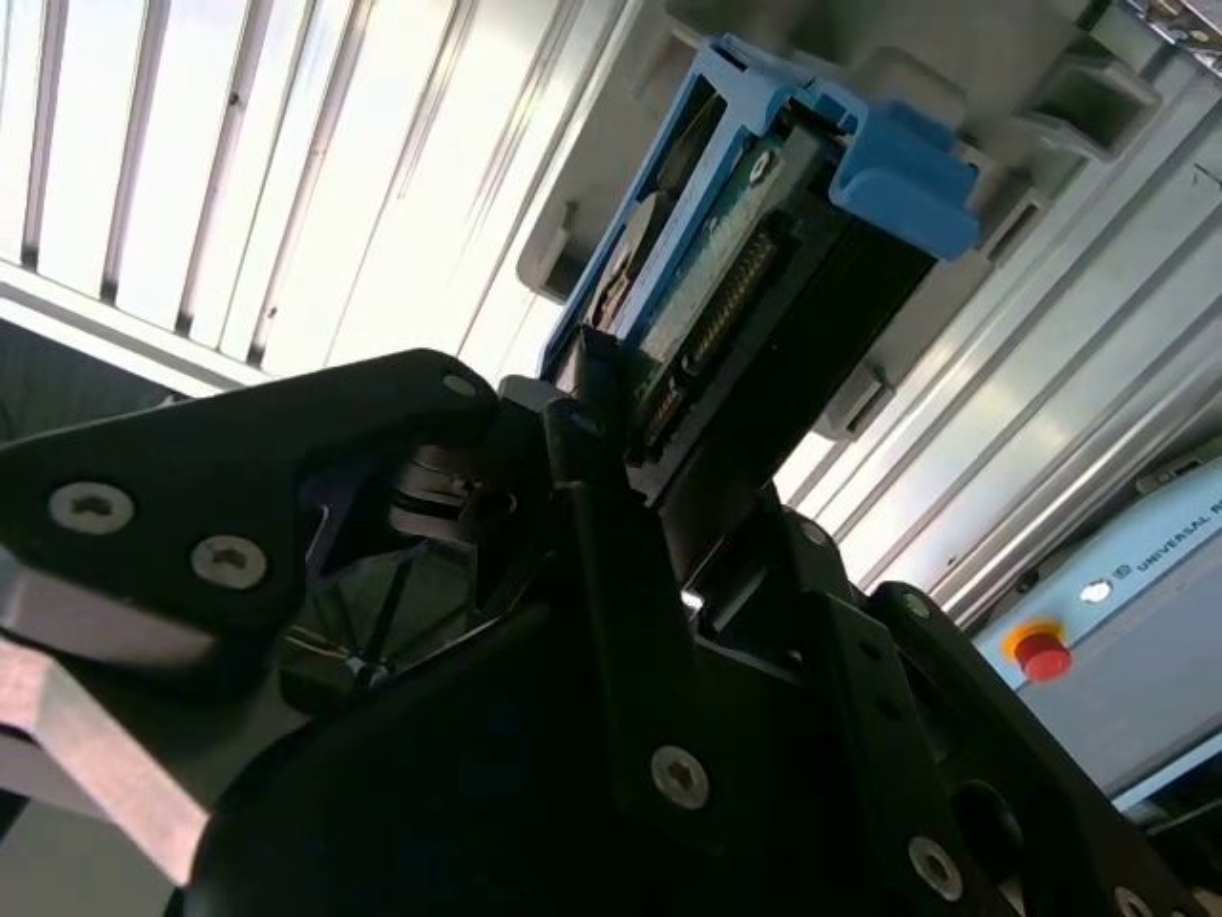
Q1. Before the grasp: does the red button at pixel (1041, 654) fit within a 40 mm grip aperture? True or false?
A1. true

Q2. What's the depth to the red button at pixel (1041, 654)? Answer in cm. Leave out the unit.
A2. 44.9

